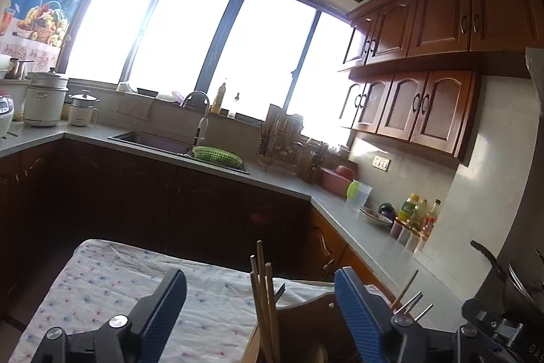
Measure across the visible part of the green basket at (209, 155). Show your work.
Actual span ≈ 29.0 cm
Edges: (192, 150), (243, 163)
Span in the image = sqrt((243 - 192)^2 + (163 - 150)^2) = 53 px
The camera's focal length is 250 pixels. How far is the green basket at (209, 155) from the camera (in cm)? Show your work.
Depth = focal length * actual span / span in the image = 250 * 29.0 / 53 = 136.8 cm
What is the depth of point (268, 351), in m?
0.199
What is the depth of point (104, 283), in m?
0.353
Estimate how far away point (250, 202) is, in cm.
127.2
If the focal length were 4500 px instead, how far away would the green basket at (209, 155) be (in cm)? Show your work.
Depth = focal length * actual span / span in the image = 4500 * 29.0 / 53 = 2462.3 cm
